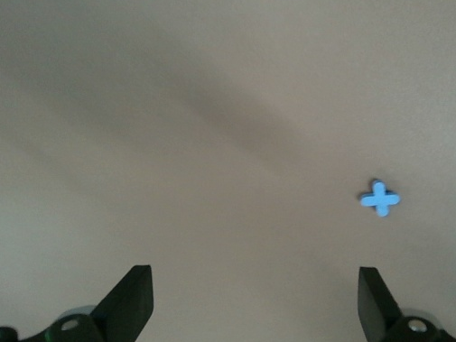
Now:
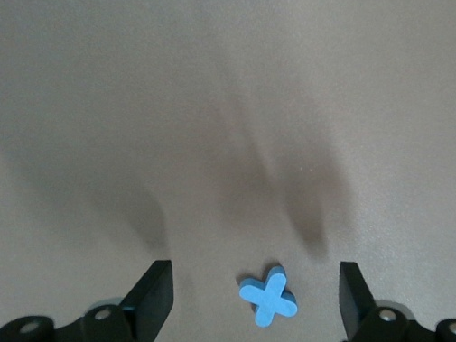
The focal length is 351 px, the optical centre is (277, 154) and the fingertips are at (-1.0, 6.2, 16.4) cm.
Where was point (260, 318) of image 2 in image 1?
[380, 211]
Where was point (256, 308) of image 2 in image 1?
[375, 207]
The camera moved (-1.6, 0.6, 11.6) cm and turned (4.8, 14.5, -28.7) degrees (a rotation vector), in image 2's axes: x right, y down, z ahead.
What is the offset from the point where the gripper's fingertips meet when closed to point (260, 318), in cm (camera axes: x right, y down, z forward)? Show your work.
Same point in image 1: (380, 211)
Lens distortion: small
Corrected for the turn = (380, 211) rotated by (-4.8, -14.5, 28.7) degrees = (247, 259)
Disparity in y = 259 − 318 = -59 px
Pixels from centre = 259 − 154 = 105 px
Depth = (focal length × move down − pixels from centre × move ahead) / disparity = (351 × 0.6 − 105 × 11.6) / (-59) = (210.6 − 1218) / (-59) = -1007.4 / (-59) = 17.1 cm
Right of the camera = (x − centre x) × depth / focal length = (260 − 277) × 17.1 / 351 = -0.8 cm
Down from the camera = (y − centre y) × depth / focal length = (318 − 154) × 17.1 / 351 = 8.0 cm
From the fingertips = (right, down, depth) − fingertips = (-0.8, 8.0, 17.1) − (-1.0, 6.2, 16.4) = (0.2, 1.8, 0.7) cm
If I closed now, would that point be between the fingertips? no
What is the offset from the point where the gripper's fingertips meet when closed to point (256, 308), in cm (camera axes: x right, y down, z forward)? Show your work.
Same point in image 1: (375, 207)
Lens distortion: small
Corrected for the turn = (375, 207) rotated by (-4.8, -14.5, 28.7) degrees = (244, 254)
Disparity in y = 254 − 308 = -54 px
Pixels from centre = 254 − 154 = 100 px
Depth = (focal length × move down − pixels from centre × move ahead) / disparity = (351 × 0.6 − 100 × 11.6) / (-54) = (210.6 − 1160) / (-54) = -949.4 / (-54) = 17.6 cm
Right of the camera = (x − centre x) × depth / focal length = (256 − 277) × 17.6 / 351 = -1.1 cm
Down from the camera = (y − centre y) × depth / focal length = (308 − 154) × 17.6 / 351 = 7.7 cm
From the fingertips = (right, down, depth) − fingertips = (-1.1, 7.7, 17.6) − (-1.0, 6.2, 16.4) = (-0.1, 1.5, 1.2) cm
If I closed now, would that point be between the fingertips? maybe
